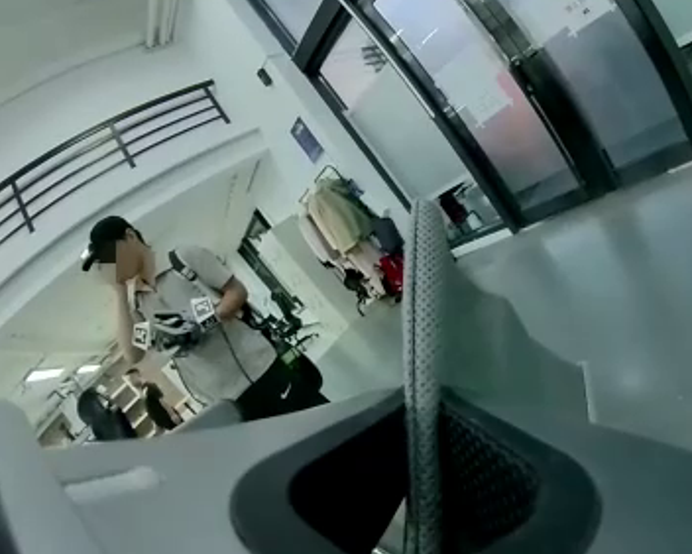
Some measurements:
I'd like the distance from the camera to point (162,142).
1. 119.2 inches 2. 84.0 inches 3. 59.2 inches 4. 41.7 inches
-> 1
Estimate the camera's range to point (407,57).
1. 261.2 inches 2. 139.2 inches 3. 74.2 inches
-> 3
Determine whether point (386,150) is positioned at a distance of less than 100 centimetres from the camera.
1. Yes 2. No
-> 2
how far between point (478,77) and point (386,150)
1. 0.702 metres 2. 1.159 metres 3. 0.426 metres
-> 2
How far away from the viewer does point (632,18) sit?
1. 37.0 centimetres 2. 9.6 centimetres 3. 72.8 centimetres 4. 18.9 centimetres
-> 3
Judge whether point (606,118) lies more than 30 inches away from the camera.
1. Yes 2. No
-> 1
